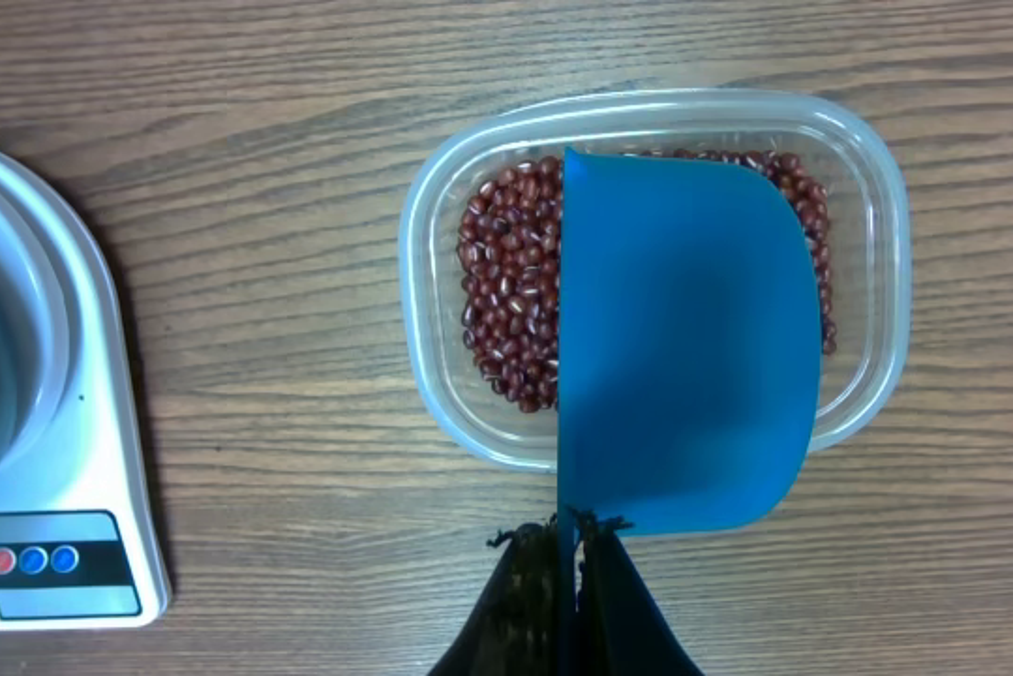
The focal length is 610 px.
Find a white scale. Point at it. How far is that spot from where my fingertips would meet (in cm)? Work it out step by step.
Where the fingertips would meet: pixel (581, 558), depth ≈ 9.5 cm
White scale: pixel (75, 569), depth ≈ 27.1 cm
Ahead = object depth − fingertip depth = 27.1 − 9.5 = 17.6 cm
Right of the fingertips ≈ -22.7 cm
Down from the fingertips ≈ 7.1 cm
Distance = √(ahead² + right² + down²) = √(17.6² + (-22.7)² + 7.1²) = 29.6 cm
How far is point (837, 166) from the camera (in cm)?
19.8
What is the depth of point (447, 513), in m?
0.282
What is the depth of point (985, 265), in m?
0.260
